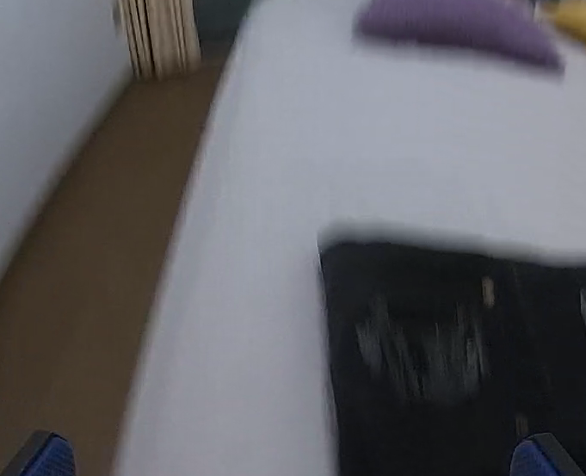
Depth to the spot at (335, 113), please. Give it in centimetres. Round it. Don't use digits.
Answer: seventy-seven centimetres
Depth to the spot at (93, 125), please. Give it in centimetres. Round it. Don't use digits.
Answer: two hundred twenty-one centimetres
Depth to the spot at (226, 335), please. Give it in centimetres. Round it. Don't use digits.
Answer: forty-five centimetres
